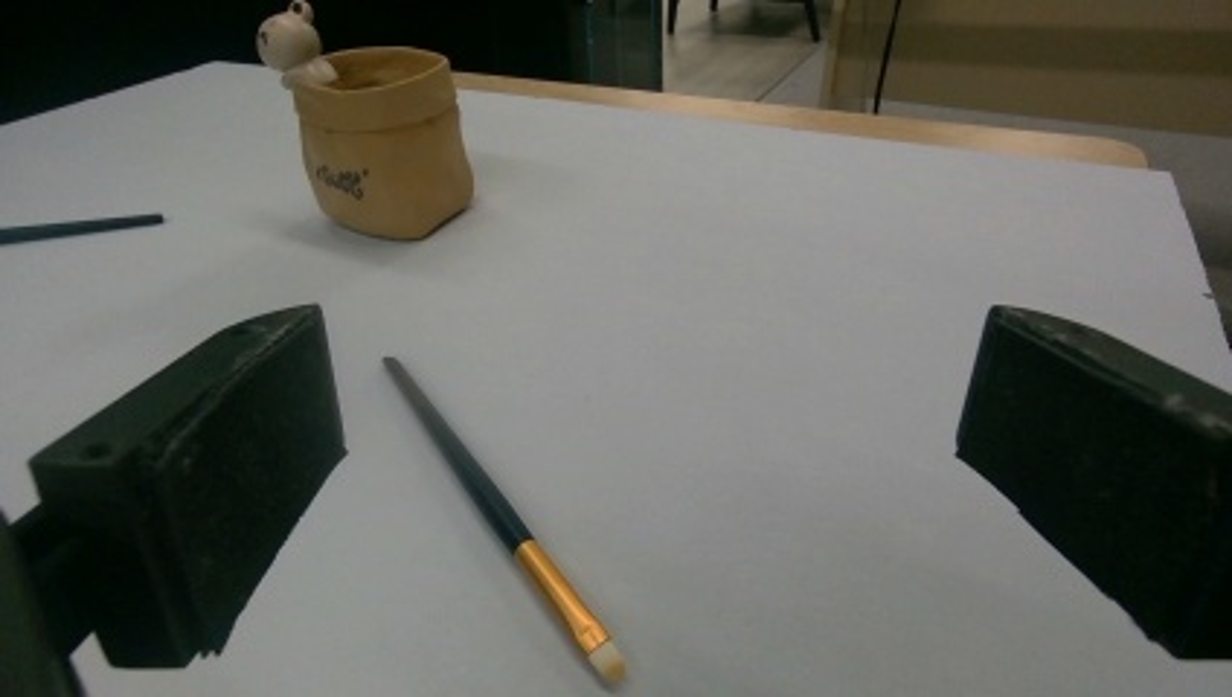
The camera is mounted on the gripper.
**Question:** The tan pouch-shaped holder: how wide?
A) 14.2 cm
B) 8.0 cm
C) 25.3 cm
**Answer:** B) 8.0 cm

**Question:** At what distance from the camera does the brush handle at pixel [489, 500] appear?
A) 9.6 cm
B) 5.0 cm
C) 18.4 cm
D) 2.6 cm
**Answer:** C) 18.4 cm

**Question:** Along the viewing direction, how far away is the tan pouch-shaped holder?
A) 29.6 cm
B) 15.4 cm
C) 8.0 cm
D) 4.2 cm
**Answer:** A) 29.6 cm

